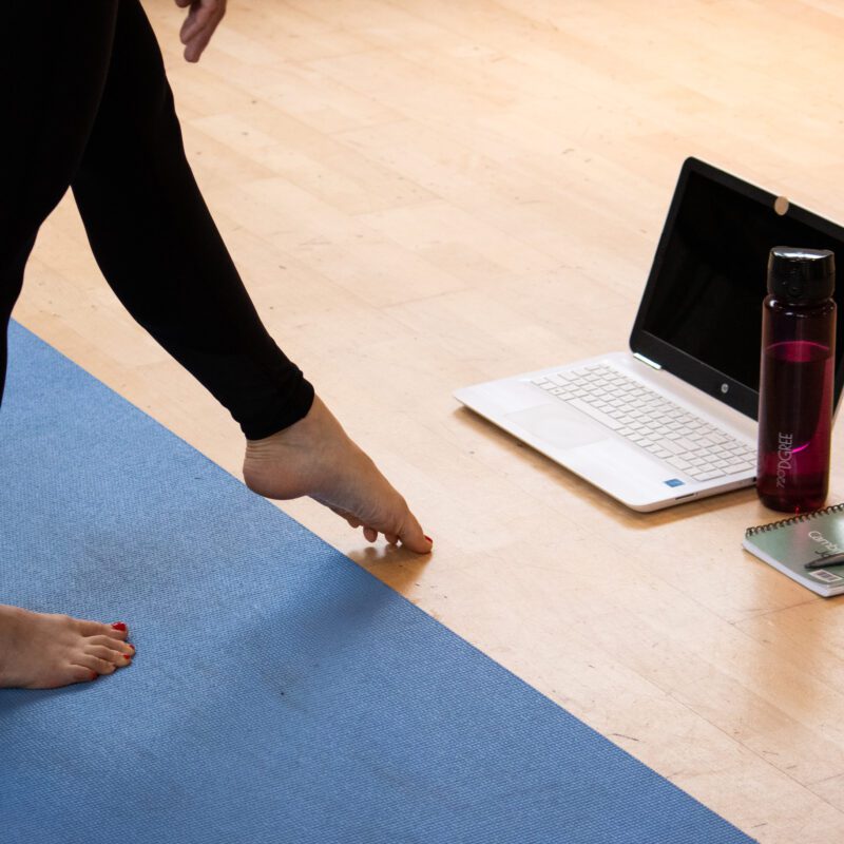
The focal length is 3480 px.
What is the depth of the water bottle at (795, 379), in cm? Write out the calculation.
Edges: (802, 248), (791, 514)
Actual span ≈ 25.4 cm
Span in the image = √((802 - 791)² + (514 - 248)²) = 266 px
Distance = focal length · actual span / span in the image = 3480 · 25.4 / 266 = 332.3 cm
